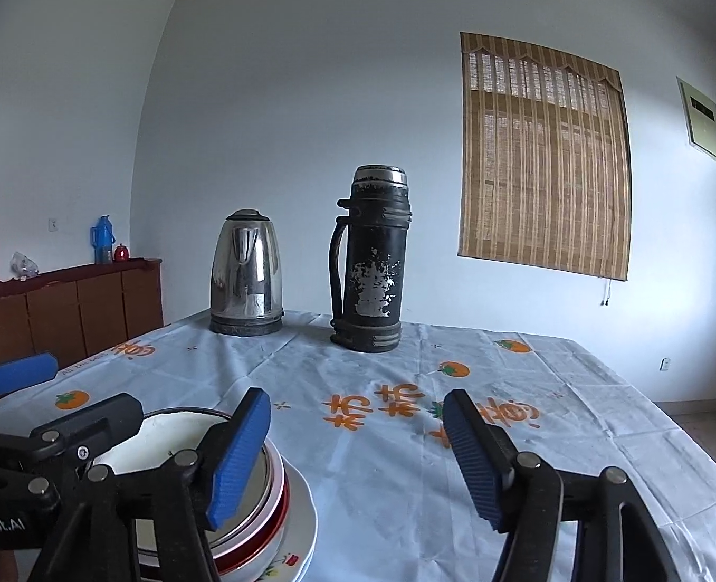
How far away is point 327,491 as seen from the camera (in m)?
0.23

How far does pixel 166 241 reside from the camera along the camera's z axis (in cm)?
216.5

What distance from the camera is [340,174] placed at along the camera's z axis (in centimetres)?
182.7

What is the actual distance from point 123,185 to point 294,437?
2827mm

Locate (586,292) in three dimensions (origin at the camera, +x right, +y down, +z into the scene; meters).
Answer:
(1.399, -0.014, 1.626)

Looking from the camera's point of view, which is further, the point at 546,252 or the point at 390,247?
the point at 546,252

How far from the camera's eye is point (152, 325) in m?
2.16

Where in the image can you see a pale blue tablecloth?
[404, 473]

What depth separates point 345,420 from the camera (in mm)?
345

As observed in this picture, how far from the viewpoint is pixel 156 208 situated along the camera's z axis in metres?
2.15

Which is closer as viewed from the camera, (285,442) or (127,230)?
(285,442)

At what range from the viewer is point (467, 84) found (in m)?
1.61

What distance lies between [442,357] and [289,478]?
421mm

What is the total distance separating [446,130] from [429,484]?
1856 millimetres

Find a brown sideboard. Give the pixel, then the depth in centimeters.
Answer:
(82, 309), 148.6 centimeters

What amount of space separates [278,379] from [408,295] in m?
1.48

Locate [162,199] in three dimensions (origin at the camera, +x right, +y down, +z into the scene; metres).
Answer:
(-1.511, -0.735, 2.125)

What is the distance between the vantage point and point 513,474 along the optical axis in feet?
0.23

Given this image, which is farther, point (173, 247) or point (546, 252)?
point (173, 247)
